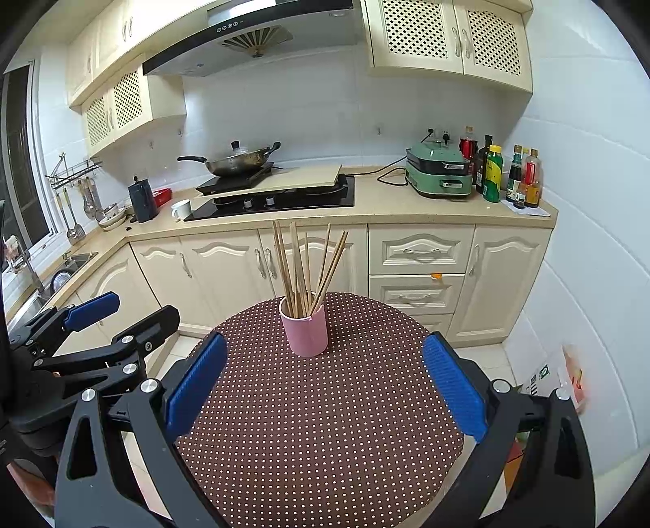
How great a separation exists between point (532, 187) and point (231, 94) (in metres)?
1.568

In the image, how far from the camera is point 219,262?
1023 millimetres

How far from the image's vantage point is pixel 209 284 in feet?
3.635

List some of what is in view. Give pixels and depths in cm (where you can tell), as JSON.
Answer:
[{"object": "green electric cooker", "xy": [438, 175], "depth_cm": 83.0}, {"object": "sink", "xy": [73, 265]}, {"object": "black glass hob", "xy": [284, 199]}, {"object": "wok", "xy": [235, 160], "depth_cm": 95.5}, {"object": "L-shaped counter", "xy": [406, 207], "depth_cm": 84.2}, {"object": "range hood", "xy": [252, 37]}]

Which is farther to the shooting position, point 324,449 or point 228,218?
point 228,218

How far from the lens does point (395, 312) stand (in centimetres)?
54.9

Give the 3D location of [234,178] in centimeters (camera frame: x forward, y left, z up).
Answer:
(100.1, 39.3, 37.6)

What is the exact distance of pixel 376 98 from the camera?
1.046m

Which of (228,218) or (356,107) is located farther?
(356,107)

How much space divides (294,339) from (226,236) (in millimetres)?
647

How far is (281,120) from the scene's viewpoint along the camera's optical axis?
116.9 cm

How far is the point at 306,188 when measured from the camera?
1019mm

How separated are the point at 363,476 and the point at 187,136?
173.4 cm

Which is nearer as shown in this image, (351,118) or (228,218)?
(228,218)

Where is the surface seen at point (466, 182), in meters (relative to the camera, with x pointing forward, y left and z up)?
(0.819, -0.551, 0.318)

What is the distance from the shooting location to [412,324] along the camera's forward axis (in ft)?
1.684

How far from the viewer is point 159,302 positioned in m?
1.266

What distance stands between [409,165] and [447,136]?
0.354 metres
